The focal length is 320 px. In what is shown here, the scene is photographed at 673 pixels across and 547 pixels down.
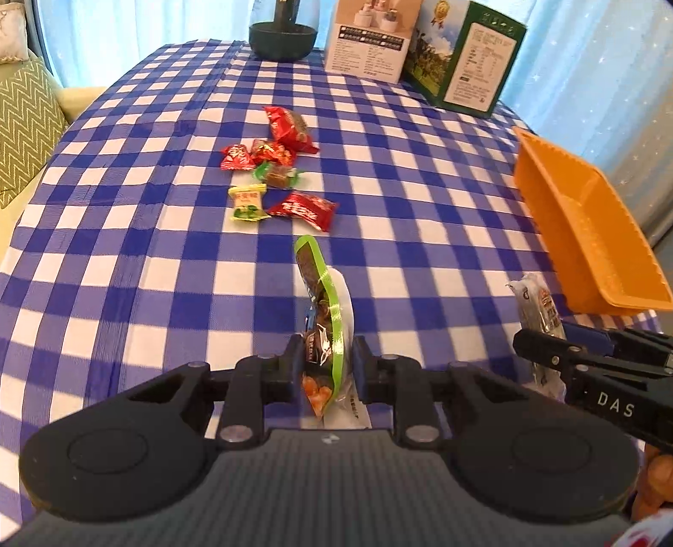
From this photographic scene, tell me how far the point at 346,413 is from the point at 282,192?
19.2 cm

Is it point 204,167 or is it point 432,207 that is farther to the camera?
point 432,207

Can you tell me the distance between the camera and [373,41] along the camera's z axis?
1.398 feet

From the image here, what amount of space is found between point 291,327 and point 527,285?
0.158 meters

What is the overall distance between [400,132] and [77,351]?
16.02 inches

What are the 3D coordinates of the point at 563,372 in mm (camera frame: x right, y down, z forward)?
(124, 55, 135)

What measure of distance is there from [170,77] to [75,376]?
45.1cm

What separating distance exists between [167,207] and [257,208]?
0.263ft

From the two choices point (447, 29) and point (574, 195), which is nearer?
point (447, 29)

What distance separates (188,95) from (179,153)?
5.67 inches

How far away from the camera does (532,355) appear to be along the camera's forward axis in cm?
16.3

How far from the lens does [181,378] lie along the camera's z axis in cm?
8.3

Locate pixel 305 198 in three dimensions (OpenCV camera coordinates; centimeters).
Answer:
(-2.5, -6.1, 25.2)

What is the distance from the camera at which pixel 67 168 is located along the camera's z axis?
235 mm

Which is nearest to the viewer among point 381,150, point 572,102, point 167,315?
point 167,315

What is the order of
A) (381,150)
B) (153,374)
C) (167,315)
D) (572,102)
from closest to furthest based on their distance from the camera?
(153,374) → (167,315) → (381,150) → (572,102)

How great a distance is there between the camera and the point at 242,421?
6.5 cm

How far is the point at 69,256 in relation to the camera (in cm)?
19.0

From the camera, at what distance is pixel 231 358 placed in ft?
0.600

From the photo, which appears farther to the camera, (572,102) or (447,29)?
(572,102)

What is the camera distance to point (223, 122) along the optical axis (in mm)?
317

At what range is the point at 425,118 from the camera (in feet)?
1.372

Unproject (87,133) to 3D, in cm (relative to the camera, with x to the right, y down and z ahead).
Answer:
(-30.4, -17.0, 27.2)
